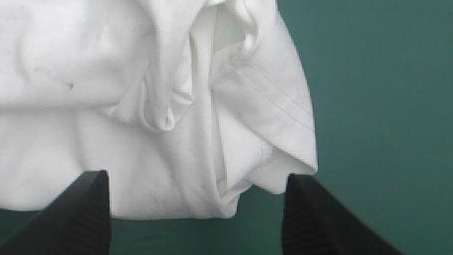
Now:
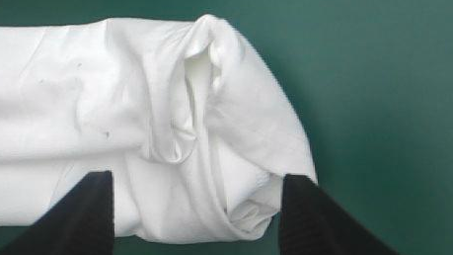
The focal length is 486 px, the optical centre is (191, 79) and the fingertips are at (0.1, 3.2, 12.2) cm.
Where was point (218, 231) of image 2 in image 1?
[202, 210]
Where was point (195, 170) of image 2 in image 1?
[187, 140]
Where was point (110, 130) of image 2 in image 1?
[75, 82]
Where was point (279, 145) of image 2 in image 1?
[291, 119]
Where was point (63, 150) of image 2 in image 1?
out of view
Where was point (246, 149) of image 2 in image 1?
[258, 121]
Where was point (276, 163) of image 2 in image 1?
[285, 139]
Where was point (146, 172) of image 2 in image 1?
[107, 136]
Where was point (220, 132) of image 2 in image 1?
[230, 99]
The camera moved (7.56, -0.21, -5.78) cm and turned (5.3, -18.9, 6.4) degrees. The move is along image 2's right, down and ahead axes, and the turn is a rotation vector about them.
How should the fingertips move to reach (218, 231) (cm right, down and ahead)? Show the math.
Match in image 1: (202, 210)
Lens distortion: small
Corrected for the turn = (202, 210) rotated by (-5.3, 18.9, -6.4) degrees = (392, 259)
Shift in x = 392 - 218 = 174 px
Pixels from centre = 392 - 191 = 201 px
Depth = (focal length × move right - pixels from centre × move ahead) / shift = (486 × 7.56 - 201 × (-5.78)) / 174 = (3674.16 - (-1161.78)) / 174 = 4835.94 / 174 = 27.8 cm
Right of the camera = (x - centre x) × depth / focal length = (218 - 191) × 27.8 / 486 = 1.5 cm
Down from the camera = (y - centre y) × depth / focal length = (231 - 79) × 27.8 / 486 = 8.7 cm
Offset = (right, down, depth) - fingertips = (1.5, 8.7, 27.8) - (0.1, 3.2, 12.2) = (1.4, 5.5, 15.6) cm
Between the fingers? no
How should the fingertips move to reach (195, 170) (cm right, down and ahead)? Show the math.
Match in image 1: (187, 140)
Lens distortion: small
Corrected for the turn = (187, 140) rotated by (-5.3, 18.9, -6.4) degrees = (364, 182)
Shift in x = 364 - 195 = 169 px
Pixels from centre = 364 - 191 = 173 px
Depth = (focal length × move right - pixels from centre × move ahead) / shift = (486 × 7.56 - 173 × (-5.78)) / 169 = (3674.16 - (-999.94)) / 169 = 4674.1 / 169 = 27.7 cm
Right of the camera = (x - centre x) × depth / focal length = (195 - 191) × 27.7 / 486 = 0.2 cm
Down from the camera = (y - centre y) × depth / focal length = (170 - 79) × 27.7 / 486 = 5.2 cm
Offset = (right, down, depth) - fingertips = (0.2, 5.2, 27.7) - (0.1, 3.2, 12.2) = (0.1, 2.0, 15.5) cm
Between the fingers? no
